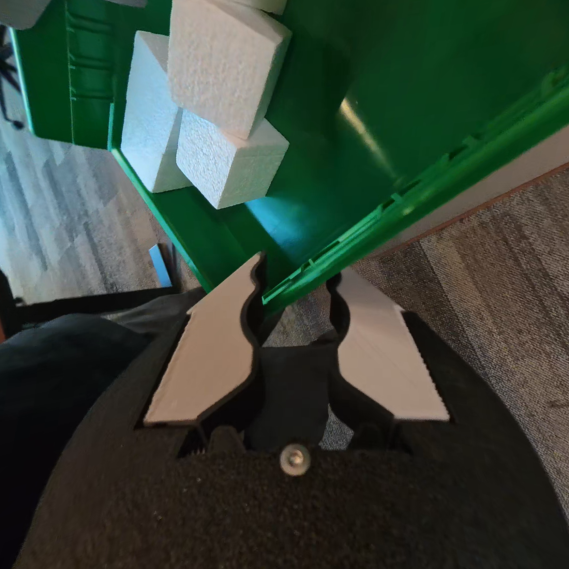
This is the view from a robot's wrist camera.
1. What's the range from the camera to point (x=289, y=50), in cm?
Maybe 15.7 centimetres.
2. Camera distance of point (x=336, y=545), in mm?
Approximately 41 millimetres.
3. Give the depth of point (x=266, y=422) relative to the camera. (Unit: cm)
That's 32.3 centimetres.
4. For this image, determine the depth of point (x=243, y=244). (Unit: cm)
The camera is 23.5 centimetres from point (x=243, y=244).
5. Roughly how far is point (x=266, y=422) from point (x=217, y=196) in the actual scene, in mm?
Best guess: 260 millimetres.
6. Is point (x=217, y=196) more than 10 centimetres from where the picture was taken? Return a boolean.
True
